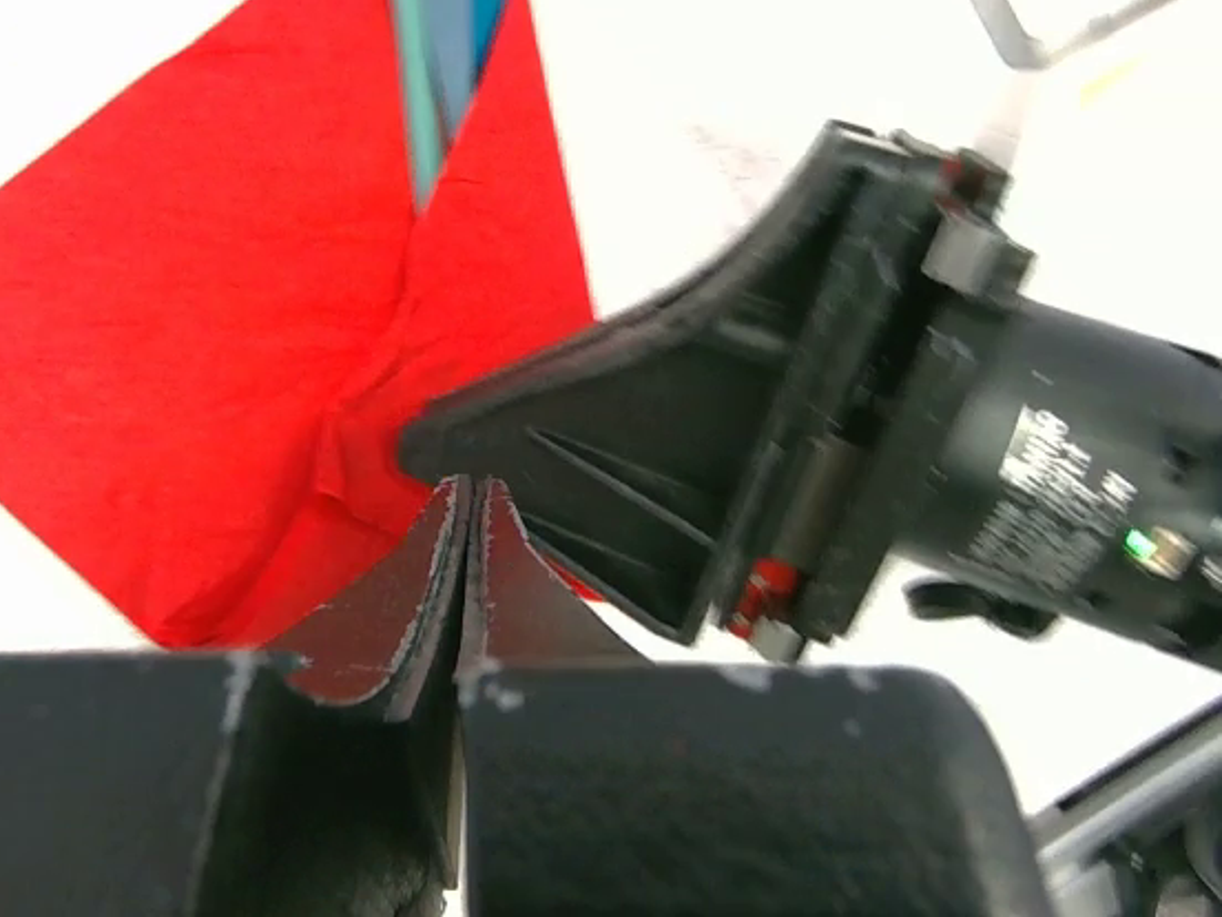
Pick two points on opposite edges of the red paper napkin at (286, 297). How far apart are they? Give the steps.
Real size ≈ 17.4 cm
Edges: (12, 511), (545, 96)
Size in the image = √((545 - 12)² + (511 - 96)²) = 676 px
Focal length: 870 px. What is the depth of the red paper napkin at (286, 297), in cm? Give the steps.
Distance = focal length × real size / size in the image = 870 × 17.4 / 676 = 22.4 cm
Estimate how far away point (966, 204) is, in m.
0.14
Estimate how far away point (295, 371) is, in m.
0.22
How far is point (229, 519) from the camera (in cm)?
21.3
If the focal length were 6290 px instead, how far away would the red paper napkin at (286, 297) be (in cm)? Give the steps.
Distance = focal length × real size / size in the image = 6290 × 17.4 / 676 = 161.9 cm
